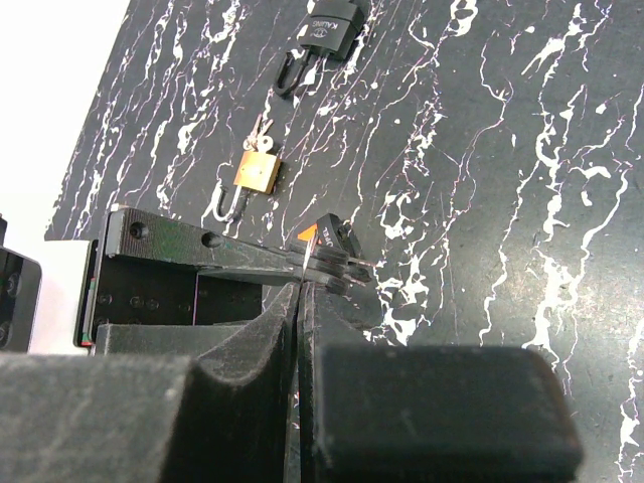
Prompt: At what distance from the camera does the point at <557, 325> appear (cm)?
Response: The depth is 27.2 cm.

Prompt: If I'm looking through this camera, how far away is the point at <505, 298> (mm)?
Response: 291 mm, roughly.

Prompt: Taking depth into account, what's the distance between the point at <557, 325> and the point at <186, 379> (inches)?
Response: Close to 11.7 in.

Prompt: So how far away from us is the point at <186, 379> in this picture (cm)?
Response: Depth: 3.6 cm.

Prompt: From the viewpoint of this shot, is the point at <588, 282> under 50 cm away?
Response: Yes.

